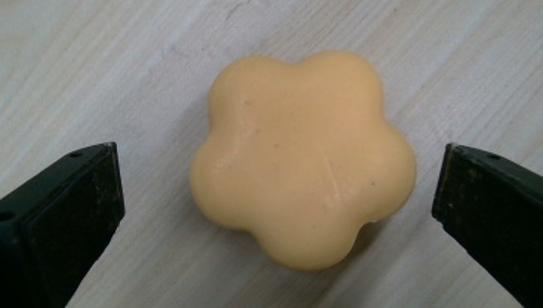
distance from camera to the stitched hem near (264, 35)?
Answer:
I can't tell, because I don't see any stitched hem.
